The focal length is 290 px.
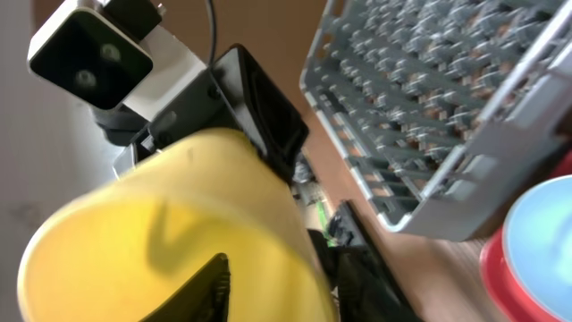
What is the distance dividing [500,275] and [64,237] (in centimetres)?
39.6

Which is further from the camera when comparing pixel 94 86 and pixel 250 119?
pixel 94 86

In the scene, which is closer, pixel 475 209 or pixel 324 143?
pixel 475 209

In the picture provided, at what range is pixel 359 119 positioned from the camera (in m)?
0.567

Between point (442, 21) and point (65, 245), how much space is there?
1.663 feet

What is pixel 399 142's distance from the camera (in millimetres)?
474

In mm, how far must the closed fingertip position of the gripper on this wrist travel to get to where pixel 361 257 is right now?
460

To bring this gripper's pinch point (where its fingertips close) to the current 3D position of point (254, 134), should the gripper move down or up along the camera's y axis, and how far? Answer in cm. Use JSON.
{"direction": "up", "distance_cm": 4.5}

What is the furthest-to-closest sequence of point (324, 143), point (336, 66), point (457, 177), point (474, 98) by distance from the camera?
point (324, 143) > point (336, 66) > point (474, 98) > point (457, 177)

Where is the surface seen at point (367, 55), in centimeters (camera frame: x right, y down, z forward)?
(16.6, -20.5, 56.8)

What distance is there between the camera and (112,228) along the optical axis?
0.336ft

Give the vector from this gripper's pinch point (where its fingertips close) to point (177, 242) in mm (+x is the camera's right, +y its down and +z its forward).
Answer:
(-43, -1, 23)

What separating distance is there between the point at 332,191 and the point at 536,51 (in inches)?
19.84

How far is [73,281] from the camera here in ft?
0.308

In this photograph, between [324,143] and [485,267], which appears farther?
[324,143]

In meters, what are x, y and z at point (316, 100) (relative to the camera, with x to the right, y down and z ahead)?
(0.073, -0.130, 0.635)

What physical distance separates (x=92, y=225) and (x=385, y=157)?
1.503 feet

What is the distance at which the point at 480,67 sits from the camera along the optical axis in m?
0.367

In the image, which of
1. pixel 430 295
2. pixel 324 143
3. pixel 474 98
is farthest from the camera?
pixel 324 143

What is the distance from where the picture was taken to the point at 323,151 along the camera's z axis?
759 millimetres

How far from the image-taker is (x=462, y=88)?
15.06 inches

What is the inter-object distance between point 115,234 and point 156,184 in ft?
0.131

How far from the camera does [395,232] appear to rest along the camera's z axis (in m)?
0.339

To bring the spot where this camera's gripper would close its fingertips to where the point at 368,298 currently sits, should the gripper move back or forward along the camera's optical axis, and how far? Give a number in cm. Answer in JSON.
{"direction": "back", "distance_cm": 3.1}

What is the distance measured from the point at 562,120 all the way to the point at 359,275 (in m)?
0.311

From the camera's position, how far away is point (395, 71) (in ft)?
1.615

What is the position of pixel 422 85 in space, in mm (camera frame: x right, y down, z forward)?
(208, -112, 432)
